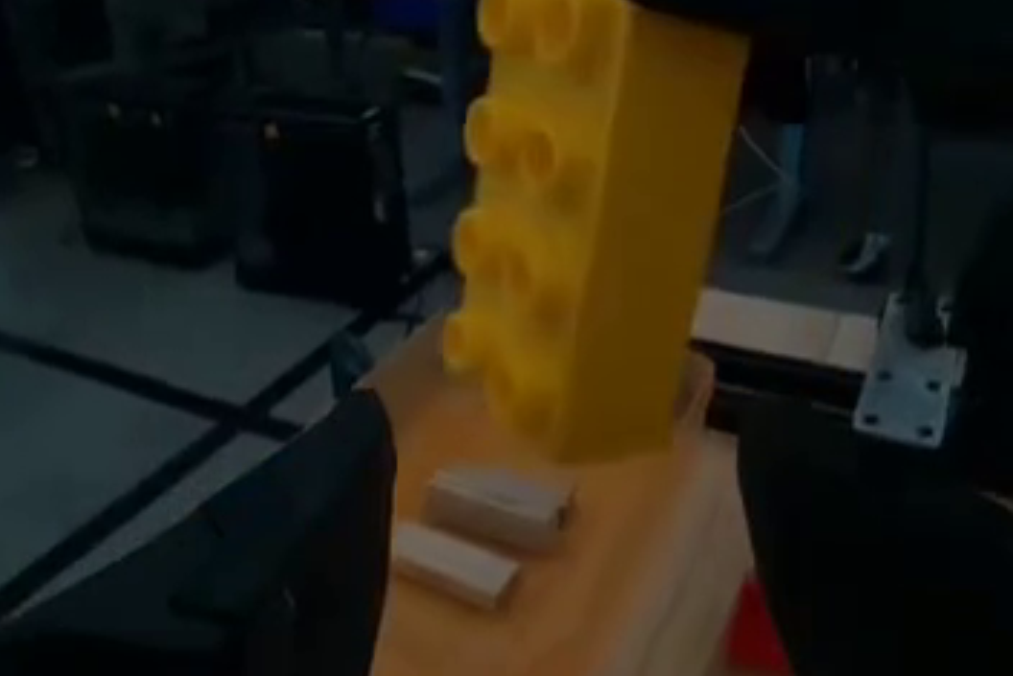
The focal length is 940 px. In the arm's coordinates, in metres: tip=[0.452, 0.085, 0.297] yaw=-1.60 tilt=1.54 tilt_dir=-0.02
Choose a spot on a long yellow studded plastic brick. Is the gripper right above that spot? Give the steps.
Long yellow studded plastic brick: at (582, 191)
Going straight down, the gripper lands: below the picture
Error right in the picture ≈ 0.002 m
Error up in the picture ≈ 0.014 m
Picture right, in the arm's axes = (cos(yaw), sin(yaw)) = (cos(-1.60), sin(-1.60)) = (-0.029, -1.000)
Picture up, in the arm's axes = (-sin(yaw), cos(yaw)) = (1.000, -0.029)
Move = error right * picture right + error up * picture up = 0.002 * (-0.029, -1.000) + 0.014 * (1.000, -0.029) = (0.014, -0.002) m
Goal = tip + move = (0.452, 0.085) + (0.014, -0.002) = (0.466, 0.083) m
Length of the move = sqrt(0.014^2 + (-0.002)^2) = 0.014 m
Lined up (within 0.02 m)? 0.014 < 0.02, so yes
